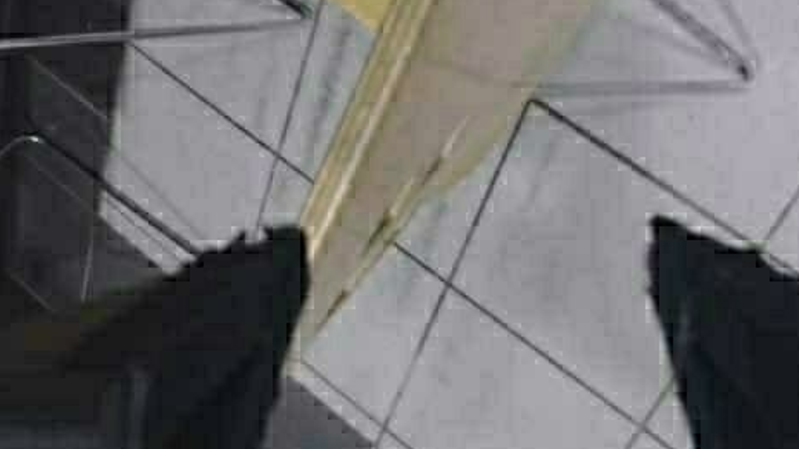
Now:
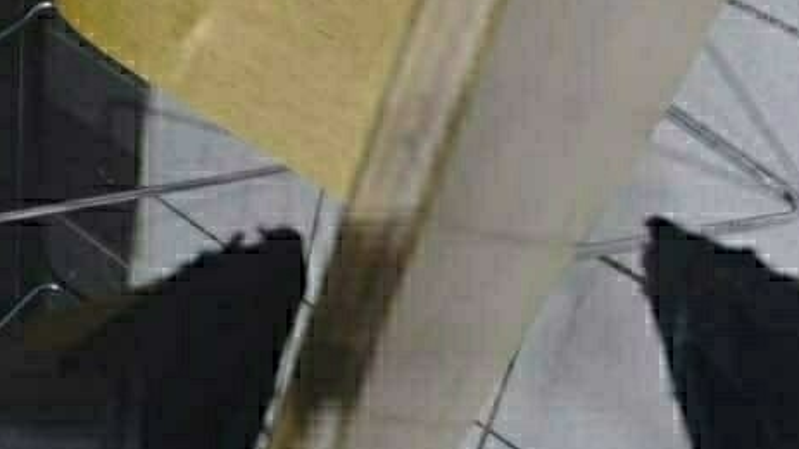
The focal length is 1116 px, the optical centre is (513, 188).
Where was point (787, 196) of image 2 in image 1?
[742, 68]
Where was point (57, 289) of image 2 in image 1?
[37, 141]
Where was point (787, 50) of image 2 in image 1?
out of view
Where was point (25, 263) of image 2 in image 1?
[6, 112]
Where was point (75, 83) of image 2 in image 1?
out of view
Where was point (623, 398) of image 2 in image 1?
[577, 255]
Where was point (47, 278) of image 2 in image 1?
[27, 129]
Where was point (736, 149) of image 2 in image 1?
[698, 24]
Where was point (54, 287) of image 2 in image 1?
[34, 139]
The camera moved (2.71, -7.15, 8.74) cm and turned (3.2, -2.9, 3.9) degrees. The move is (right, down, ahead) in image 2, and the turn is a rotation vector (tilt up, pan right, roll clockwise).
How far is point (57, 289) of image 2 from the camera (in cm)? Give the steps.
Same point in image 1: (37, 141)
Lens distortion: small
Corrected for the turn = (37, 141) rotated by (-3.2, 2.9, -3.9) degrees = (102, 234)
Shift in y = 234 - 289 = -55 px
Pixels from centre = 234 - 188 = 46 px
Depth = (focal length * move down - pixels from centre * move ahead) / shift = (1116 * (-7.15) - 46 * 8.74) / (-55) = (-7979.4 - 402.04) / (-55) = -8381.44 / (-55) = 152.4 cm
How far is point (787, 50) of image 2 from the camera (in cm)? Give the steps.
Same point in image 1: out of view, so can't triangulate
Depth: about 84.9 cm
